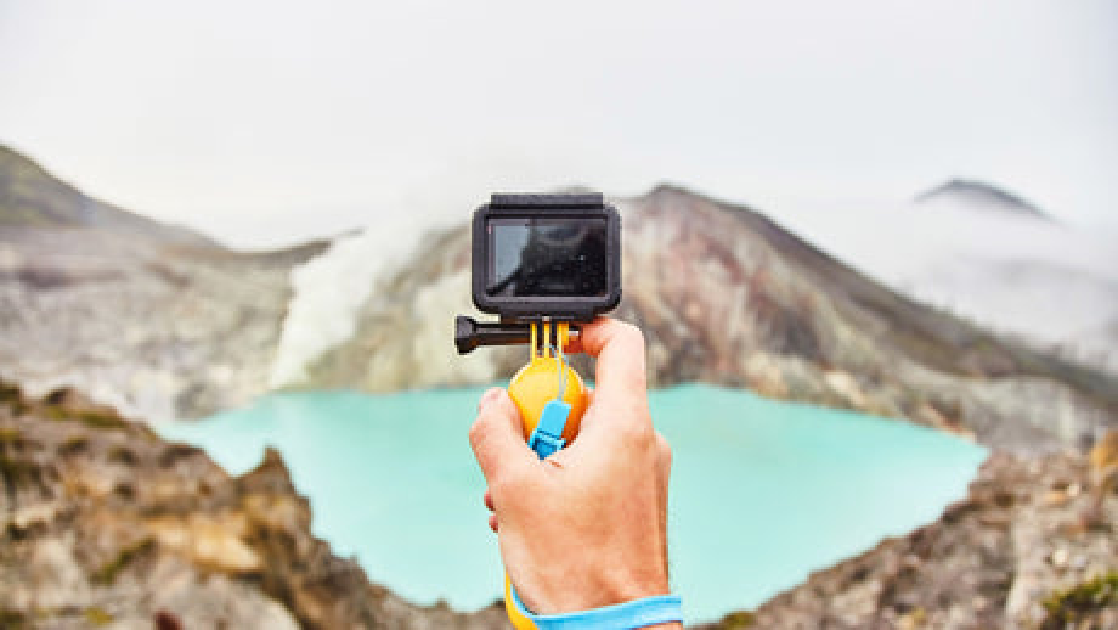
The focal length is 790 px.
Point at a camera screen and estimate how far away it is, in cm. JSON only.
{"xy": [545, 256], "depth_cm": 33.7}
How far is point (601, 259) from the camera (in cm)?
33.6
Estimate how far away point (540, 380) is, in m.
0.32
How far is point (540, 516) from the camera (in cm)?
26.3
